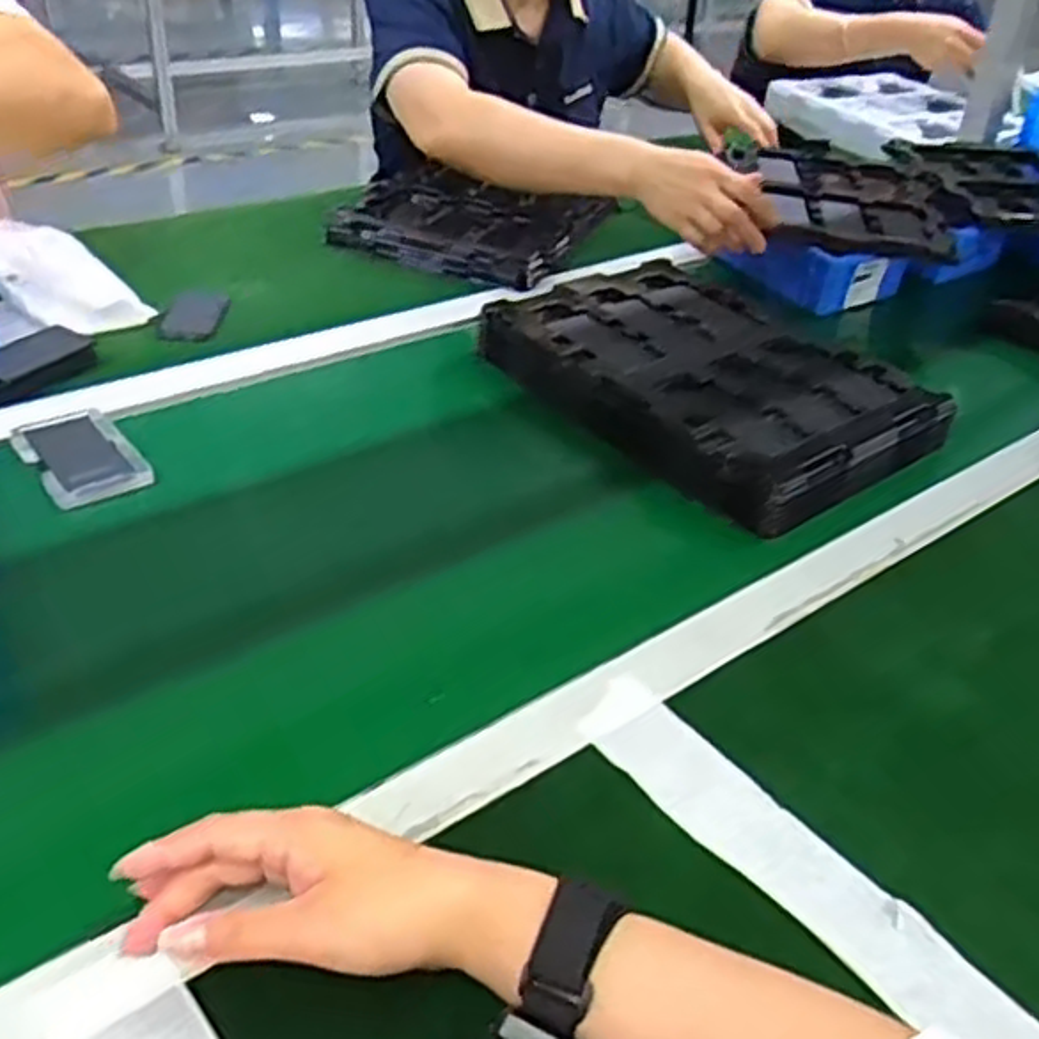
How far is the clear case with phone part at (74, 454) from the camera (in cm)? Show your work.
Edge pixels: (10, 438), (155, 480)
Real size ~ 10.2 cm
Apparent size = sqrt((155 - 10)**2 + (480 - 438)**2) = 151 px
Focal length ~ 1060 px
Distance from the camera = focal length * real size / apparent size = 1060 * 10.2 / 151 = 71.6 cm
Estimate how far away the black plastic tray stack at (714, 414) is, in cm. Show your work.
Edge pixels: (498, 301), (879, 481)
Real size ~ 35.6 cm
Apparent size = sqrt((879 - 498)**2 + (481 - 301)**2) = 421 px
Distance from the camera = focal length * real size / apparent size = 1060 * 35.6 / 421 = 89.6 cm
